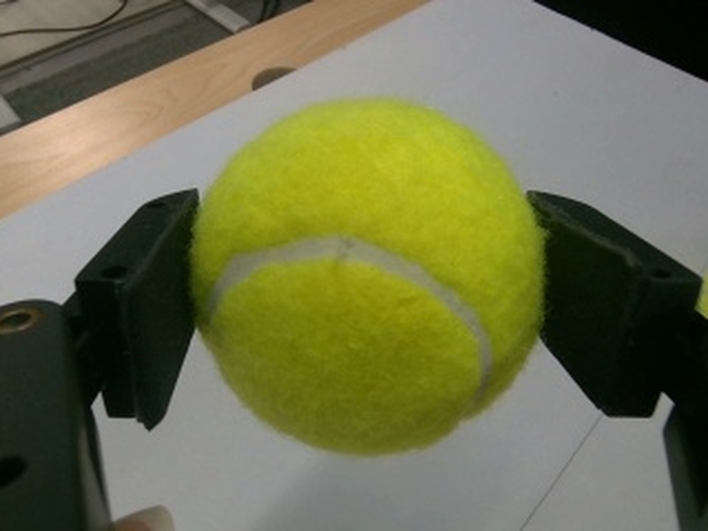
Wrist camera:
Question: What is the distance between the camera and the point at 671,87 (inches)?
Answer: 15.8

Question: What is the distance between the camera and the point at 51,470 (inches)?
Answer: 1.9

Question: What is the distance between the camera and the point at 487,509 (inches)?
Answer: 7.9

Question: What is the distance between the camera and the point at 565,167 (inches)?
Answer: 13.1

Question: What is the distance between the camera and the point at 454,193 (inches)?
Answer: 3.2

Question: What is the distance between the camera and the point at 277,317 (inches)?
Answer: 3.2

